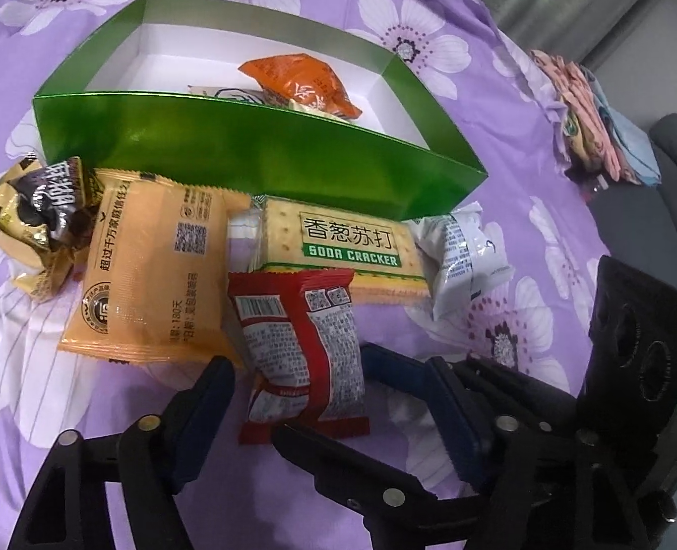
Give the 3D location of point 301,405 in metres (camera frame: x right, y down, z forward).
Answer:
(-0.015, 0.052, 0.116)

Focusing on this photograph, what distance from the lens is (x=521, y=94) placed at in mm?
460

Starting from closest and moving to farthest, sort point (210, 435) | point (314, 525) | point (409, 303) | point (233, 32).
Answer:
point (210, 435) < point (314, 525) < point (409, 303) < point (233, 32)

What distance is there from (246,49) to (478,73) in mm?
430

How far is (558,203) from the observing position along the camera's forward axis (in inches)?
23.09

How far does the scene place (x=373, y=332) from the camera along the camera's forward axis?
171 mm

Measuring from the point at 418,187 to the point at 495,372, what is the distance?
0.397ft

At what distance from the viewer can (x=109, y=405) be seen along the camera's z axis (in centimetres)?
9.3

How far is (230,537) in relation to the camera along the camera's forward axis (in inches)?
3.40

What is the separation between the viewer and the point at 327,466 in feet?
0.280

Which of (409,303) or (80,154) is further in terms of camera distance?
(409,303)

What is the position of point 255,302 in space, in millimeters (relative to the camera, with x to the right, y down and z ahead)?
(-35, 12, 129)

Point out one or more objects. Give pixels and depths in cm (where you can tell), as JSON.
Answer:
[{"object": "orange packet", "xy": [302, 80], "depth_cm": 19.6}, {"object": "white packet", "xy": [467, 251], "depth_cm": 18.4}, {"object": "orange-tan packet", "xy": [150, 270], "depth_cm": 10.5}, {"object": "soda cracker pack", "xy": [347, 245], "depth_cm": 17.2}, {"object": "red packet", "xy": [302, 352], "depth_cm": 12.2}, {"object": "gold-brown packet", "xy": [39, 215]}]

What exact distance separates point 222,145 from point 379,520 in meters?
0.155

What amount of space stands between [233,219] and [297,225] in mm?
37

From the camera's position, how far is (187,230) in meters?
0.121

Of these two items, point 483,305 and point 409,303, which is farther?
point 483,305

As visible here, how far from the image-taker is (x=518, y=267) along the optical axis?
0.295 meters
